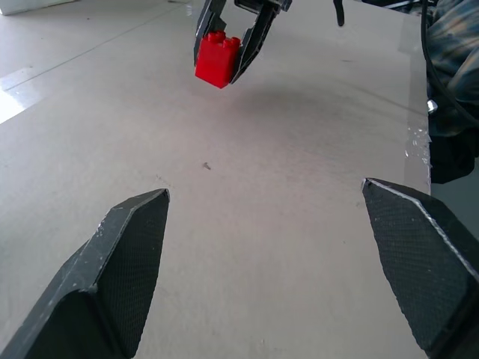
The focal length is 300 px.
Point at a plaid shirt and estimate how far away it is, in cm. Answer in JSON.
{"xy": [453, 33], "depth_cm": 74.6}
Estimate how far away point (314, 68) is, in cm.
36.7
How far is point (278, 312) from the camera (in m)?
0.16
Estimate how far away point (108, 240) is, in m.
0.07
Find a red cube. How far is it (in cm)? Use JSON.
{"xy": [218, 50], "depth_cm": 25.2}
